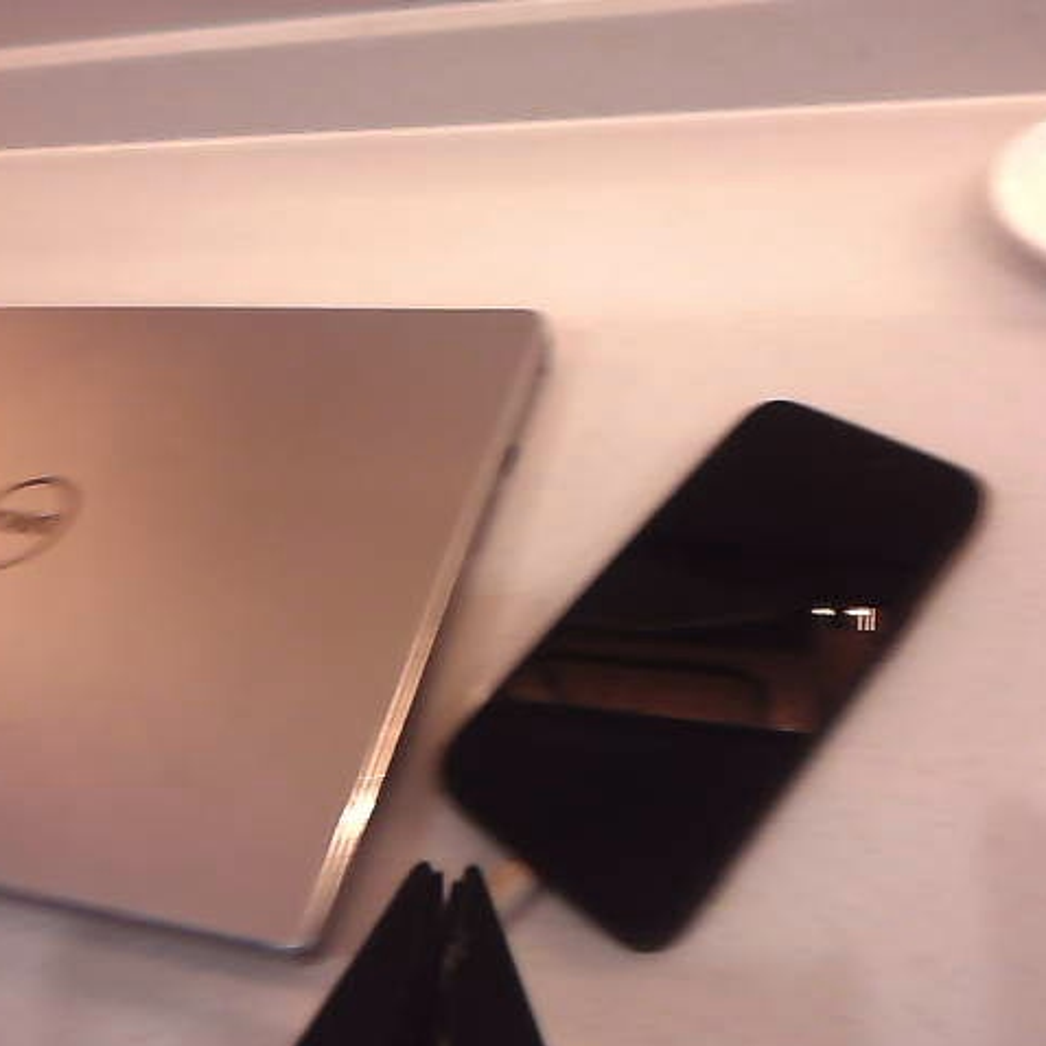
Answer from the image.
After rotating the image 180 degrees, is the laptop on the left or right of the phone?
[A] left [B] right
B
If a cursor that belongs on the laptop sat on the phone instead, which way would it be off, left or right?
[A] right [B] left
A
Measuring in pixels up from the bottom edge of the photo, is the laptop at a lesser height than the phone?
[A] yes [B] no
B
